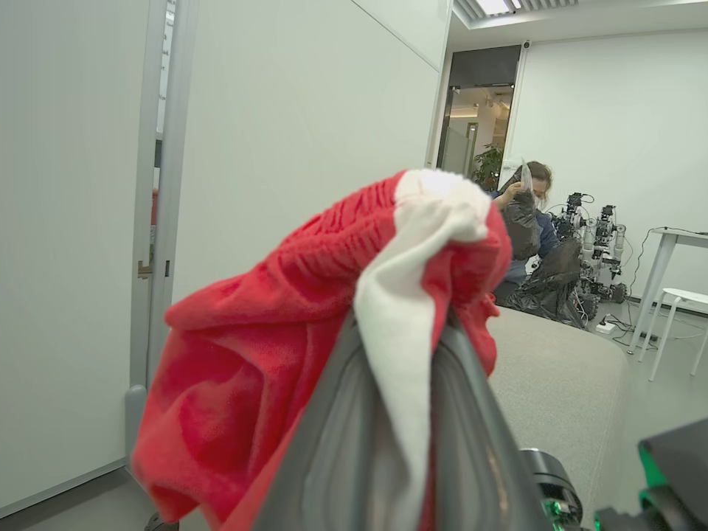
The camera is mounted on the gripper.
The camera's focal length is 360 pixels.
Operator: Is pixel (63, 407) less than 140 cm away from where the picture was taken? Answer yes or no.
Robot: Yes
Operator: Please determine how far apart pixel (390, 24) and pixel (513, 110) are. In centimetres, please. Number only.
Robot: 359.4
Operator: Which of pixel (452, 188) and pixel (518, 336) is the camera farther from?
Robot: pixel (518, 336)
Operator: Camera distance of pixel (390, 24), in centimetres? Number only.
Robot: 113.9
Operator: Which has the lower depth value, pixel (513, 110) or pixel (97, 122)?
Robot: pixel (97, 122)
Operator: Guess how far pixel (274, 102) is from the lens. In centimetres, please. Number only.
Robot: 88.5
